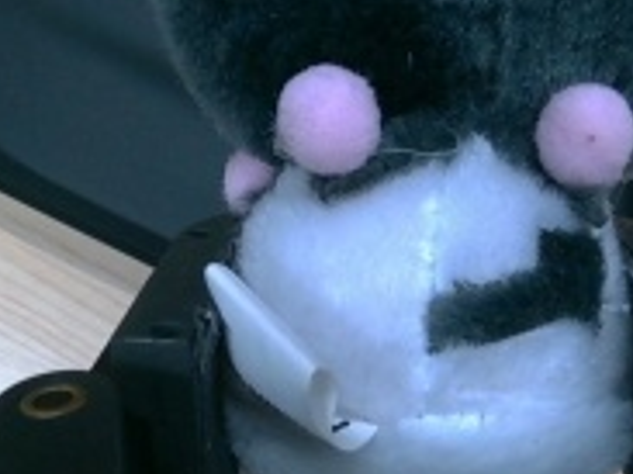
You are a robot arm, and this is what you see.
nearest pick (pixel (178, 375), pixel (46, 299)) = pixel (178, 375)
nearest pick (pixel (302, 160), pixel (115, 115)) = pixel (302, 160)
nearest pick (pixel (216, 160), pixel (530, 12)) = pixel (530, 12)
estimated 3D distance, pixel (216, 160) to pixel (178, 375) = 21 centimetres
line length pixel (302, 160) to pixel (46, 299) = 23 centimetres
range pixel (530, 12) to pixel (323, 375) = 4 centimetres
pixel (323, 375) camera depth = 8 centimetres
